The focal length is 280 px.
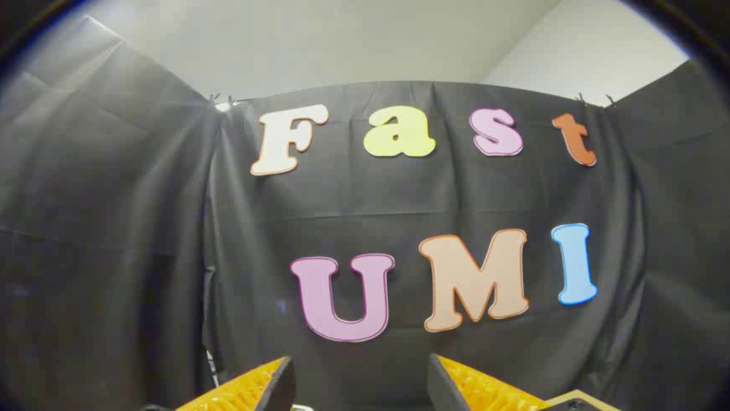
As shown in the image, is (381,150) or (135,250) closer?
(135,250)

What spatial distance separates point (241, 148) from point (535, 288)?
44.32 inches

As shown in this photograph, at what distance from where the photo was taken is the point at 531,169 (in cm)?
85.8

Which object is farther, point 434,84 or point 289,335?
point 434,84

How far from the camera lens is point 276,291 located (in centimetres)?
74.8

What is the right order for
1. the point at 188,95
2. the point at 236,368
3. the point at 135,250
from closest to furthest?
1. the point at 135,250
2. the point at 236,368
3. the point at 188,95

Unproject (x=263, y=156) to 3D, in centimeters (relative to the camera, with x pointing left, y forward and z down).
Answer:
(34.7, 90.1, -20.6)

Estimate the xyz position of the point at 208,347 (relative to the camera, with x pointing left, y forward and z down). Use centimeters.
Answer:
(48.7, 63.4, 46.6)

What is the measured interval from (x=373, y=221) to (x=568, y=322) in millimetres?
761

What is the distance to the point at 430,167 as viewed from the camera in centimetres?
86.5

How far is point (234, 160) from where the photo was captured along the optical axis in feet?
2.916

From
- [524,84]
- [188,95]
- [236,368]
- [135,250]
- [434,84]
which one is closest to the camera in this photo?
[135,250]

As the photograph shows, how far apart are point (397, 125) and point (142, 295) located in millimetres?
982

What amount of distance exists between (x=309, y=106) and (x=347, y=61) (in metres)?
1.110

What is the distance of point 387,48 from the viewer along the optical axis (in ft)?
5.636

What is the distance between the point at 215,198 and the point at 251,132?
315mm

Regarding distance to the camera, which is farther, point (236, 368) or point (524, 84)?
point (524, 84)

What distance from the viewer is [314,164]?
34.86 inches

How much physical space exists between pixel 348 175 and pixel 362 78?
1351 mm

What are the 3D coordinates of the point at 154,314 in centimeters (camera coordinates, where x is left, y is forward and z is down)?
(57.9, 53.1, 30.1)

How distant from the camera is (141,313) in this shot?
19.20 inches

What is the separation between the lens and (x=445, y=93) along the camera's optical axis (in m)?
0.988

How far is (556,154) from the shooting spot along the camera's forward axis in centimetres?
88.4
